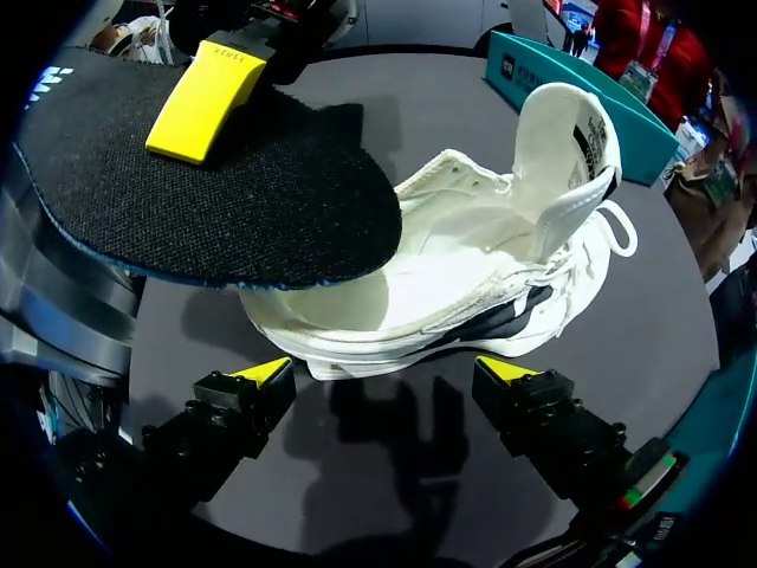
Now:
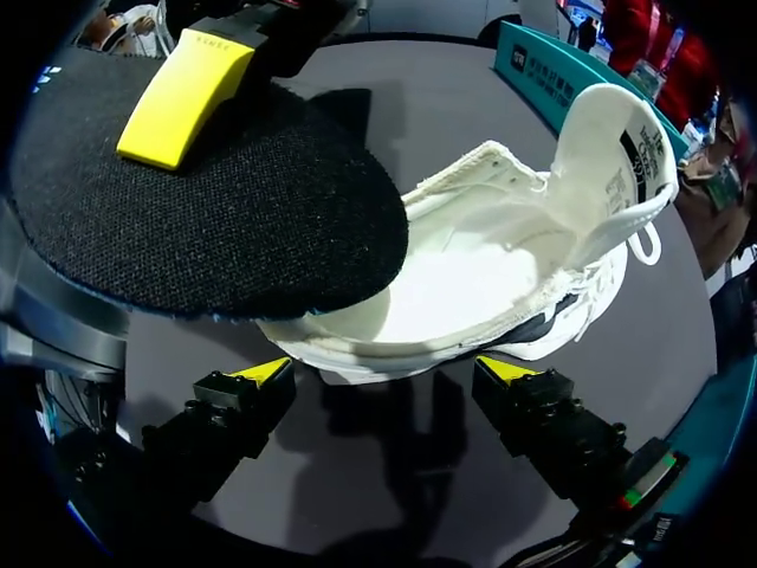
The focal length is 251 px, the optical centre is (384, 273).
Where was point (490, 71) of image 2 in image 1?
[482, 81]
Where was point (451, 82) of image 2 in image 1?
[443, 94]
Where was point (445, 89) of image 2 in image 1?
[437, 101]
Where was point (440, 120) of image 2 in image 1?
[432, 132]
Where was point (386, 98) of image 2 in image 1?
[380, 112]
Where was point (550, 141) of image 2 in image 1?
hidden
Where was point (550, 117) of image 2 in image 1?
hidden
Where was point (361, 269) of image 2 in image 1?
moved
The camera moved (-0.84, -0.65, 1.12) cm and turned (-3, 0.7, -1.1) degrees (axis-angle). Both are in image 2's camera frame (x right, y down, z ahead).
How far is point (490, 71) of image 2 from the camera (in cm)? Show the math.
In image 1: (482, 81)
Lens distortion: too large to triangulate
Estimated depth: about 39.9 cm
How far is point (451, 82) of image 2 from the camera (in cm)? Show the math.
In image 1: (443, 94)
Lens distortion: too large to triangulate
Estimated depth: about 35.6 cm
